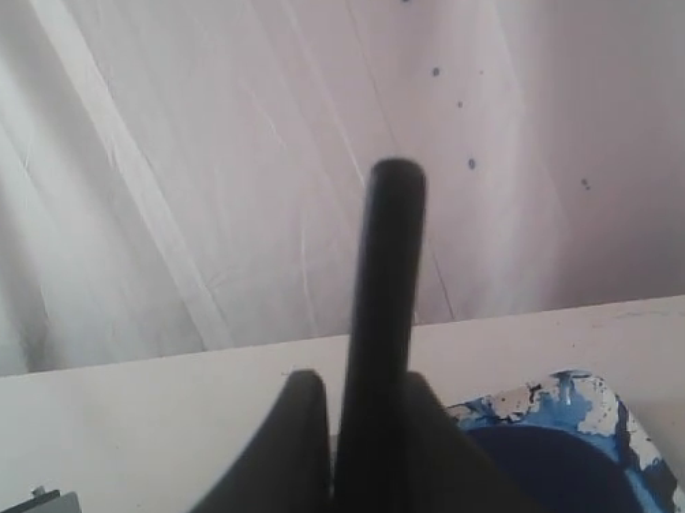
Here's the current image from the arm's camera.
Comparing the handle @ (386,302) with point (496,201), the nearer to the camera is the handle @ (386,302).
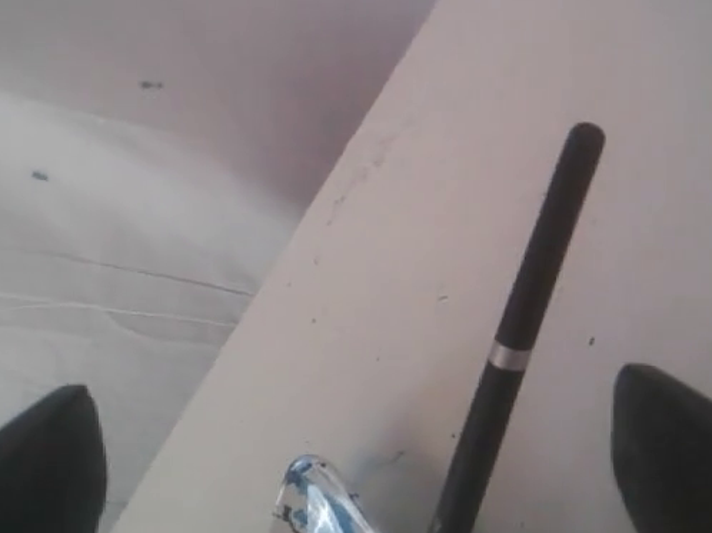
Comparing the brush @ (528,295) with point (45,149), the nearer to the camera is the brush @ (528,295).
